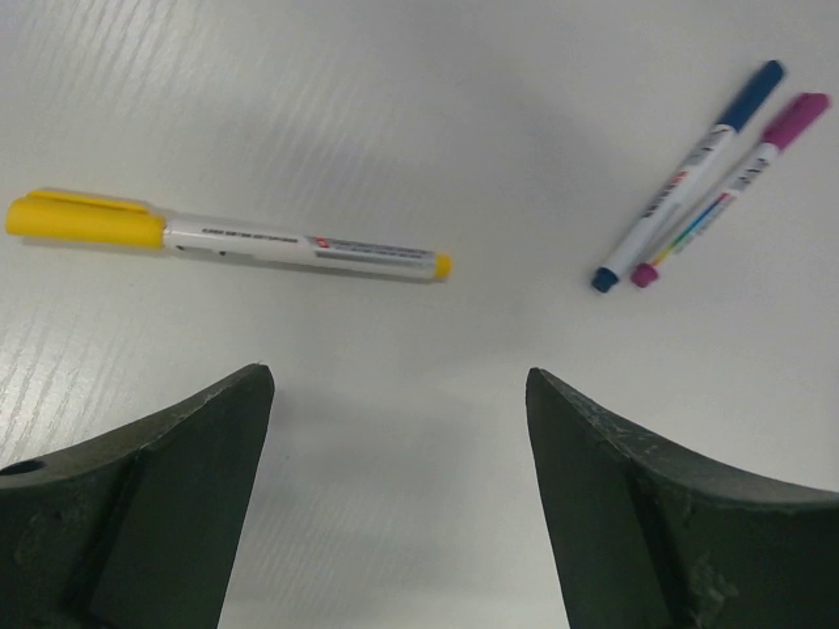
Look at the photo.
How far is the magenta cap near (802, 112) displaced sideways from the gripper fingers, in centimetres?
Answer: Right by 19.0 cm.
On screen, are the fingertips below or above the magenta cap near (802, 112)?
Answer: Below.
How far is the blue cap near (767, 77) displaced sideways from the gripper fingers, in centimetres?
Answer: Right by 16.3 cm.
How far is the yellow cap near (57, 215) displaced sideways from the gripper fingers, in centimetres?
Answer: Left by 11.0 cm.
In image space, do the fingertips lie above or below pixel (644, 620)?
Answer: Above.
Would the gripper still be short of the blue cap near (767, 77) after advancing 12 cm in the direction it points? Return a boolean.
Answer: True
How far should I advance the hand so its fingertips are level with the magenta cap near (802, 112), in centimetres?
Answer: Approximately 16.3 cm.
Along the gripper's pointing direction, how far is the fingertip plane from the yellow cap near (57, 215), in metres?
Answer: Approximately 0.038 m.
